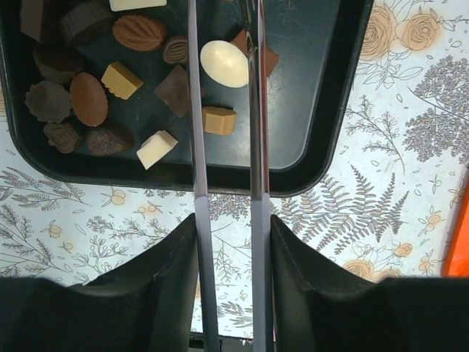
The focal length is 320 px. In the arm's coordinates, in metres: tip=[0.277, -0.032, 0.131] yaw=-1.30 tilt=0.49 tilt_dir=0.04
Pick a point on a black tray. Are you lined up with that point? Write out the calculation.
Black tray: pixel (316, 28)
Spot straight below the gripper: (218, 144)
Offset right in the picture ≈ 0.074 m
Offset up in the picture ≈ 0.088 m
Picture right, in the arm's axes = (cos(yaw), sin(yaw)) = (cos(-1.30), sin(-1.30)) = (0.267, -0.964)
Picture up, in the arm's axes = (-sin(yaw), cos(yaw)) = (0.964, 0.267)
Move = offset right × picture right + offset up × picture up = 0.074 × (0.267, -0.964) + 0.088 × (0.964, 0.267) = (0.105, -0.048) m
Goal = tip + move = (0.277, -0.032) + (0.105, -0.048) = (0.382, -0.080) m
Distance to move = √(0.105² + (-0.048)²) = 0.115 m
Lined up (within 0.02 m)? 0.115 ≥ 0.02, so no
